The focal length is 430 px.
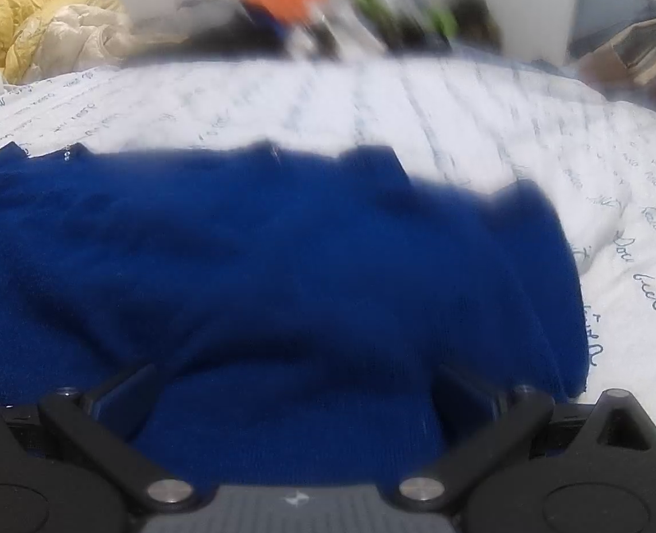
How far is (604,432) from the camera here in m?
0.070

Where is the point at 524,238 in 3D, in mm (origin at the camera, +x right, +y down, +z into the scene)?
(104, -14, 210)

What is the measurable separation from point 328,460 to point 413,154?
27.2 centimetres

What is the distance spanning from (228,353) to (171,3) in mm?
2232

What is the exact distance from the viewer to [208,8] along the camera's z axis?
2.949 ft

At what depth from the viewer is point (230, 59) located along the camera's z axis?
0.652m

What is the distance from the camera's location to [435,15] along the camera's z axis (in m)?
2.144

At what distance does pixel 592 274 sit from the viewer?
21.9cm

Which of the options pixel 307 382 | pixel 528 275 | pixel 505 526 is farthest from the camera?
pixel 528 275

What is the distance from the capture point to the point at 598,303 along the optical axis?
0.648ft

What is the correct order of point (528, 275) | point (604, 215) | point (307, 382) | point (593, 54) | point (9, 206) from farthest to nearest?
point (593, 54)
point (604, 215)
point (9, 206)
point (528, 275)
point (307, 382)

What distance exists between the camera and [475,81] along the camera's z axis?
0.603 metres

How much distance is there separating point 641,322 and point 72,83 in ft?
2.477

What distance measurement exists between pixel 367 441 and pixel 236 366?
5.1 centimetres

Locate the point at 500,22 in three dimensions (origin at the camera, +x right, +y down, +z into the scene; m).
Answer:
(1.116, -1.528, 2.240)

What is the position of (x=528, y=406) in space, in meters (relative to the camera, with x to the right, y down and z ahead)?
(0.043, 0.029, 0.080)

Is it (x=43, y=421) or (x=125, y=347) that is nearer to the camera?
(x=43, y=421)

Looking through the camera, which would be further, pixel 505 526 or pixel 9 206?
pixel 9 206

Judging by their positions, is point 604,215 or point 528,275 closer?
point 528,275

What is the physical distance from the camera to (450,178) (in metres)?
0.300

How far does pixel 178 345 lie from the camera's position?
5.69 inches

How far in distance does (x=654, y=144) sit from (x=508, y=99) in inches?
9.49

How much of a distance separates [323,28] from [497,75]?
337 mm
